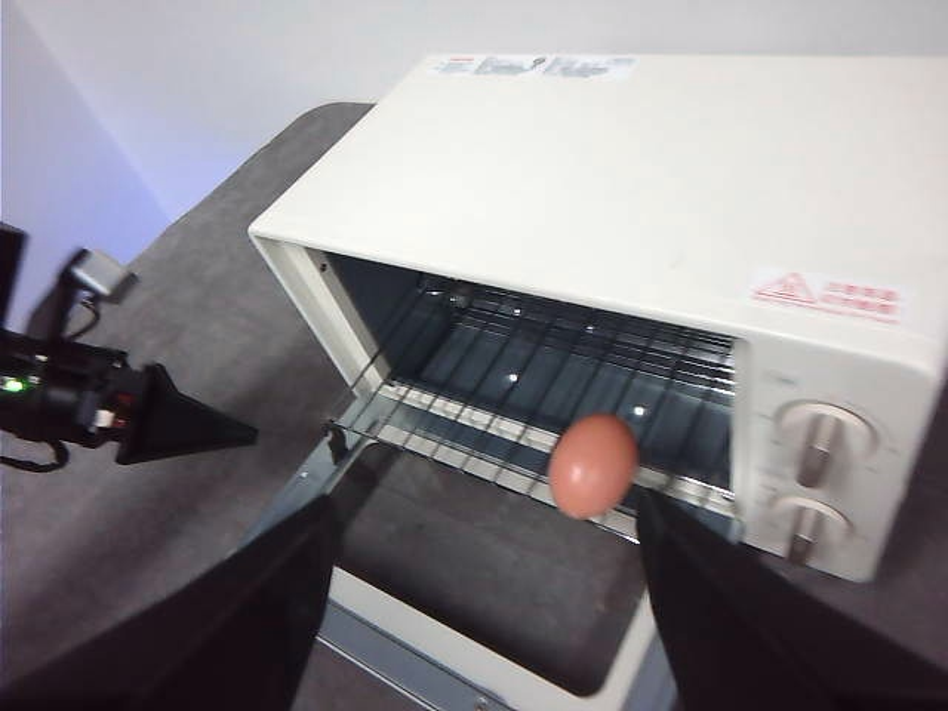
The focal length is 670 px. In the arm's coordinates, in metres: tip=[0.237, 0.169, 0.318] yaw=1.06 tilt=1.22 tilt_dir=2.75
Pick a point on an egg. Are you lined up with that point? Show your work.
Egg: at (594, 459)
Where the gripper would land, going straight down: (589, 702)
Offset right in the image ~ 0.002 m
Offset up in the image ~ 0.158 m
Image right, in the arm's axes = (cos(yaw), sin(yaw)) = (cos(1.06), sin(1.06)) = (0.489, 0.872)
Image up, in the arm's axes = (-sin(yaw), cos(yaw)) = (-0.872, 0.489)
Move = offset right * image right + offset up * image up = 0.002 * (0.489, 0.872) + 0.158 * (-0.872, 0.489) = (-0.137, 0.079) m
Target = tip + move = (0.237, 0.169) + (-0.137, 0.079) = (0.100, 0.248) m
Length of the move = sqrt((-0.137)**2 + 0.079**2) = 0.158 m
Lined up (within 0.02 m)? 0.158 >= 0.02, so no
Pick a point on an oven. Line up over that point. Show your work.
Oven: at (692, 248)
Where the gripper would land, going straight down: (589, 702)
Offset right in the image ~ 0.068 m
Offset up in the image ~ 0.176 m
Image right, in the arm's axes = (cos(yaw), sin(yaw)) = (cos(1.06), sin(1.06)) = (0.489, 0.872)
Image up, in the arm's axes = (-sin(yaw), cos(yaw)) = (-0.872, 0.489)
Move = offset right * image right + offset up * image up = 0.068 * (0.489, 0.872) + 0.176 * (-0.872, 0.489) = (-0.120, 0.145) m
Target = tip + move = (0.237, 0.169) + (-0.120, 0.145) = (0.117, 0.314) m
Length of the move = sqrt((-0.120)**2 + 0.145**2) = 0.188 m
Lined up already (within 0.02 m)? 0.188 >= 0.02, so no
